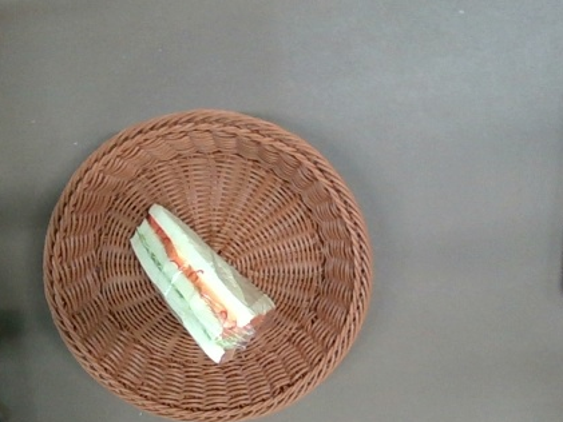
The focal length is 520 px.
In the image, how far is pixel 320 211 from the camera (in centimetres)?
48.2

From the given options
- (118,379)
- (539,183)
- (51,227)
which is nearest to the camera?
(51,227)

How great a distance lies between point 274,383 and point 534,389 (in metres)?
0.291

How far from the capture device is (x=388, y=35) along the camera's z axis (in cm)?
48.5

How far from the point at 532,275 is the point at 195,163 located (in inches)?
14.12

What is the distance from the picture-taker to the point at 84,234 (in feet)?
1.530

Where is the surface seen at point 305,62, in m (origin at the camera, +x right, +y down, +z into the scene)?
(0.021, -0.134, 0.482)

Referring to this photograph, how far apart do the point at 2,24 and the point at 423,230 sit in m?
0.432

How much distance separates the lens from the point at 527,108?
1.666 ft

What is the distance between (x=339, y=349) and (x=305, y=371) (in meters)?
0.040

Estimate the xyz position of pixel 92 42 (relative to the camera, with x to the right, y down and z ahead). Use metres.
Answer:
(-0.168, -0.150, 0.463)

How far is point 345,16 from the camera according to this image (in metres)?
0.478

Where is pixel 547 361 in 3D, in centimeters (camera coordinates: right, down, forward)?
(28.5, 16.2, 56.0)

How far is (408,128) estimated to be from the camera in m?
0.501

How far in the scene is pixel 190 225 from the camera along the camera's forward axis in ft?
1.578

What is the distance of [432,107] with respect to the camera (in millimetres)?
500

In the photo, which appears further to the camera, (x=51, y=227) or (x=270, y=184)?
(x=270, y=184)

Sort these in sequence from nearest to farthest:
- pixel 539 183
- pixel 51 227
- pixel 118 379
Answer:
pixel 51 227, pixel 118 379, pixel 539 183

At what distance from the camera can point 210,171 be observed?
47.9 cm

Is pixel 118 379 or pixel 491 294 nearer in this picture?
pixel 118 379

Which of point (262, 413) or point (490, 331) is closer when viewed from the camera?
point (262, 413)

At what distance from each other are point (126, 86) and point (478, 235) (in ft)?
1.206

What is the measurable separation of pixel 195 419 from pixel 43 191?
26.3cm
